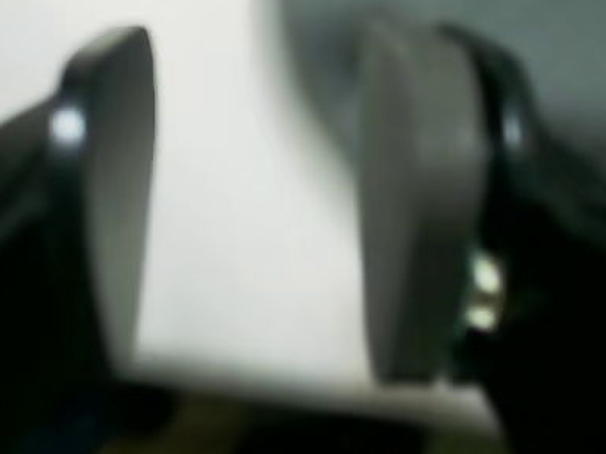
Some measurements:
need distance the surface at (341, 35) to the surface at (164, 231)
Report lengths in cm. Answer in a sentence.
The distance is about 7.4cm.

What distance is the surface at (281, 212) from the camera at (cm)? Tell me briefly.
21.8cm, roughly.

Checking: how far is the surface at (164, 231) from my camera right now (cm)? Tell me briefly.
Estimated at 23.3cm.

